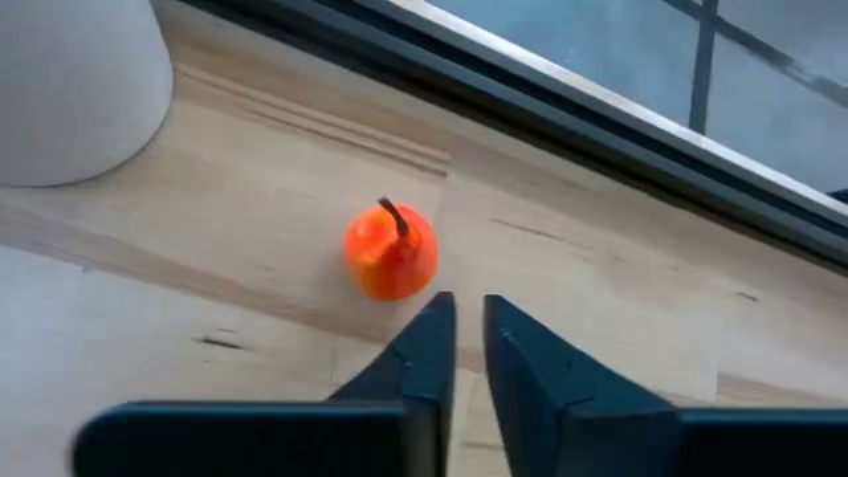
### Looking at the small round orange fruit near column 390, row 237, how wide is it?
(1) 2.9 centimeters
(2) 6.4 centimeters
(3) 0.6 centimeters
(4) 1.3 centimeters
(1)

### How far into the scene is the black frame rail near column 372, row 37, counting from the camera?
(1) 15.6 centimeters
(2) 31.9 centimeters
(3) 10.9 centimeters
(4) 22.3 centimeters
(1)

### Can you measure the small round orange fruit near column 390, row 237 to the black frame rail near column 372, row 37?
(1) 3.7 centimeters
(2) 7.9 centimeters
(2)

